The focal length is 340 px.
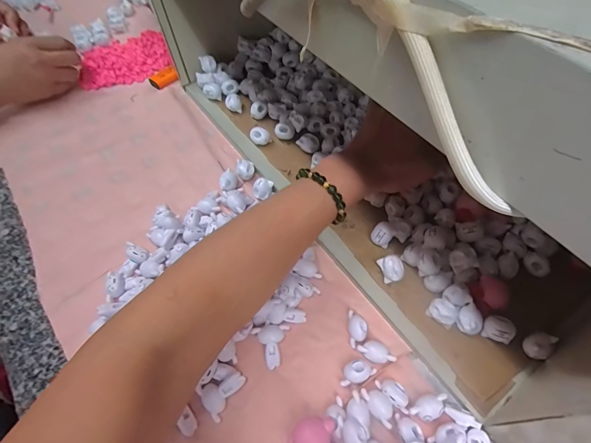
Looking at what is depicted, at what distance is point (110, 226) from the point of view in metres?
0.399

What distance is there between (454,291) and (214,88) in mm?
418

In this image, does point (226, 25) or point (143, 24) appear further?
point (143, 24)

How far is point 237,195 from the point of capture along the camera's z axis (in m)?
0.401

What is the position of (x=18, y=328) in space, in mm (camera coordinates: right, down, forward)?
(-259, 101, 345)

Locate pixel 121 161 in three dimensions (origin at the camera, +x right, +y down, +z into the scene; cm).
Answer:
(-22.6, -7.8, 46.9)

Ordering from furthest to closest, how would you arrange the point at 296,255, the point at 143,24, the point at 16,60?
the point at 143,24 → the point at 16,60 → the point at 296,255

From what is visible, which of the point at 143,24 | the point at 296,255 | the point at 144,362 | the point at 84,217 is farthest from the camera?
the point at 143,24

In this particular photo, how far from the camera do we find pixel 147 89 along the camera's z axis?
1.797 ft

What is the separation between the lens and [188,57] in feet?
1.683

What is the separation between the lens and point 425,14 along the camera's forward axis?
119 mm

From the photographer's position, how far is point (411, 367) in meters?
0.302

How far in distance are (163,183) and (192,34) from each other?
22.6cm

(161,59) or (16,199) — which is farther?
(161,59)

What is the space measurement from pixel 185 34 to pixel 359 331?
1.509ft

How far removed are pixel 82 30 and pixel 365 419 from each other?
2.524 ft

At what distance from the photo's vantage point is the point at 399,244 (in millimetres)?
353

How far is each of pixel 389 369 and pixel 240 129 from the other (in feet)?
1.145

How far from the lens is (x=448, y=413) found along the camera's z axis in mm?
273

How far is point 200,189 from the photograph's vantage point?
447 millimetres

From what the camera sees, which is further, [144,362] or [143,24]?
[143,24]

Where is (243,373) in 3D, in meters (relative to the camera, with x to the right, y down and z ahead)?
(-0.044, 0.134, 0.307)

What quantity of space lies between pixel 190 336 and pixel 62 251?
24.1cm
